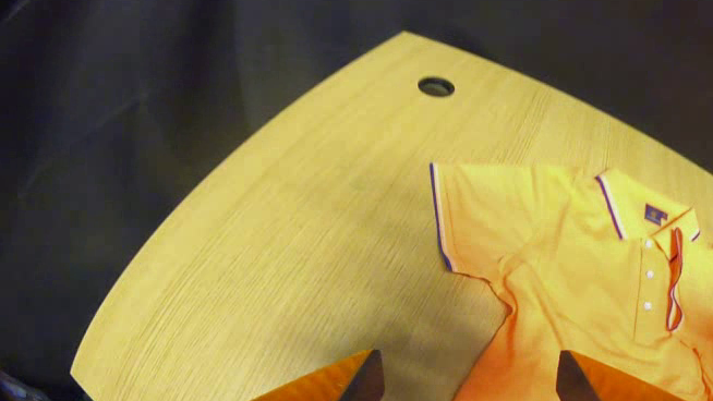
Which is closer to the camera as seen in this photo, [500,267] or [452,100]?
[500,267]

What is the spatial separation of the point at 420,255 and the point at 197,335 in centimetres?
23.7

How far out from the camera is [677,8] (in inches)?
9.68

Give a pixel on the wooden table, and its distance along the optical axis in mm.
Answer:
(297,223), 355 mm

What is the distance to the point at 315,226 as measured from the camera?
354mm

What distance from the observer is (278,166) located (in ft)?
1.34

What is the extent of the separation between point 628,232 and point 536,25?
393 mm

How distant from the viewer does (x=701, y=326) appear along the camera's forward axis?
0.23 metres

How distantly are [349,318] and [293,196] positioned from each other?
0.16 m

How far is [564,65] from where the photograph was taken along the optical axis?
0.47 meters

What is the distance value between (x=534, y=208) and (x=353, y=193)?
0.21m

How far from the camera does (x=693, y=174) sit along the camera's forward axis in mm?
402

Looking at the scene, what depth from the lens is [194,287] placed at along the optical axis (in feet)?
1.02

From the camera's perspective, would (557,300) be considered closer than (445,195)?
Yes

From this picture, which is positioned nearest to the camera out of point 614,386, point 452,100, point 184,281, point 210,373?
point 614,386

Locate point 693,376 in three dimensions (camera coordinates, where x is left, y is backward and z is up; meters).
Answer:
(-0.345, -0.196, -0.231)

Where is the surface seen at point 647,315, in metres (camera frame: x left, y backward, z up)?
(-0.301, -0.258, -0.147)

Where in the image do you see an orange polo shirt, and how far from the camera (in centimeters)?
(580,289), 28.5 centimeters

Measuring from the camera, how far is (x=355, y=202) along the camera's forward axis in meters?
0.37
